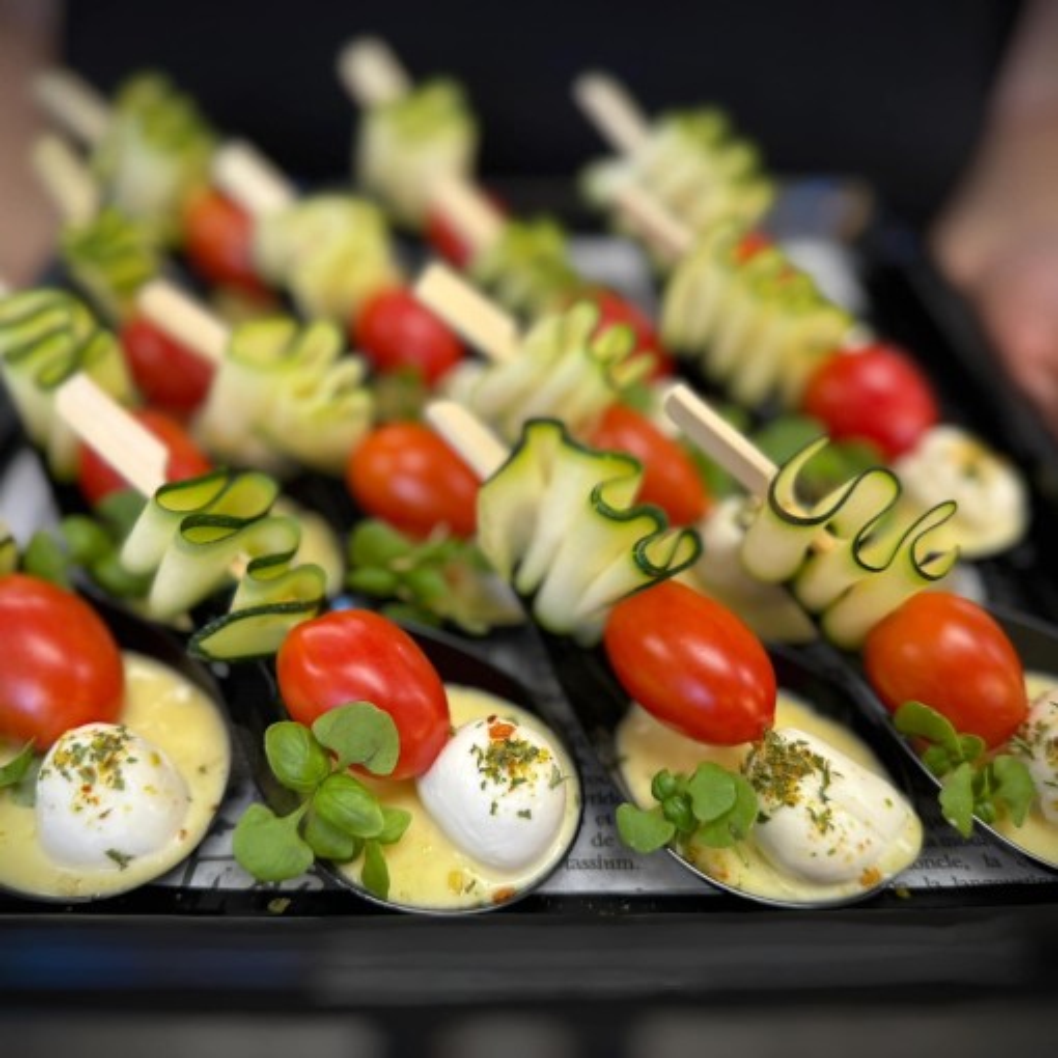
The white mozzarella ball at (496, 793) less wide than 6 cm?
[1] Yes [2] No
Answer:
[1]
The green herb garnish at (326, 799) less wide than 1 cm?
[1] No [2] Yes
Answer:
[1]
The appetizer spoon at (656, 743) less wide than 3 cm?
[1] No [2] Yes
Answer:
[1]
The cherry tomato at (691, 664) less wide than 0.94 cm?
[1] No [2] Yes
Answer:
[1]
